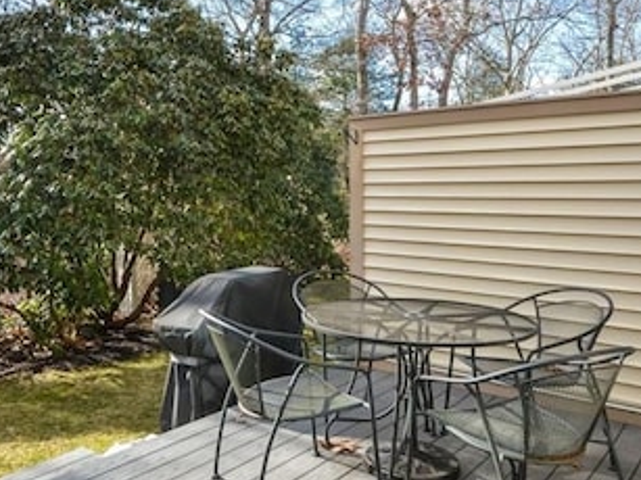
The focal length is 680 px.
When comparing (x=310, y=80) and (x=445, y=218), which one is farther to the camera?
(x=310, y=80)

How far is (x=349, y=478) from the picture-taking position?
3058mm

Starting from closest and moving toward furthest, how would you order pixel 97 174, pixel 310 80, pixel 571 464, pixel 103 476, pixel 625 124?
pixel 571 464, pixel 103 476, pixel 625 124, pixel 97 174, pixel 310 80

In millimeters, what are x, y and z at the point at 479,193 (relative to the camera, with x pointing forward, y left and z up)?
(4253, -944, 299)

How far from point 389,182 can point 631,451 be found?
2.06 metres

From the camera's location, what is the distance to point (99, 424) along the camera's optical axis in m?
4.49

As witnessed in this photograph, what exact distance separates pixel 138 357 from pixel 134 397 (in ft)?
3.82

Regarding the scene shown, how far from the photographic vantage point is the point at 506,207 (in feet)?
13.7

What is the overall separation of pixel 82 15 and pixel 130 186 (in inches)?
70.0

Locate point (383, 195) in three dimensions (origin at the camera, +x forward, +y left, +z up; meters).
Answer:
(4.71, -0.41, 0.32)

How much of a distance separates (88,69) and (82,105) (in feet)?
1.74

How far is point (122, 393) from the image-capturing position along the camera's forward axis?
516 centimetres

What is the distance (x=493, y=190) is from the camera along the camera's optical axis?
13.8ft

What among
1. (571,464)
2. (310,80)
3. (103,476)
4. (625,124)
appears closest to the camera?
(571,464)

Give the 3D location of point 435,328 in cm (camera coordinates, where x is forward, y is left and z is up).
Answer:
(332, -52, -40)

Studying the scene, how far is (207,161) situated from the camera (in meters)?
6.01

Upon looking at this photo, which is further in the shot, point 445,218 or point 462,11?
point 462,11

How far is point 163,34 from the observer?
20.0 ft

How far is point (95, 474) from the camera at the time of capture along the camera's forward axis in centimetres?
299

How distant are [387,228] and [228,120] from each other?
85.0 inches

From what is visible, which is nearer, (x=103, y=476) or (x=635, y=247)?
(x=103, y=476)

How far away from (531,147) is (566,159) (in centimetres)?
21

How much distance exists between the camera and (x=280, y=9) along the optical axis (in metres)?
13.2
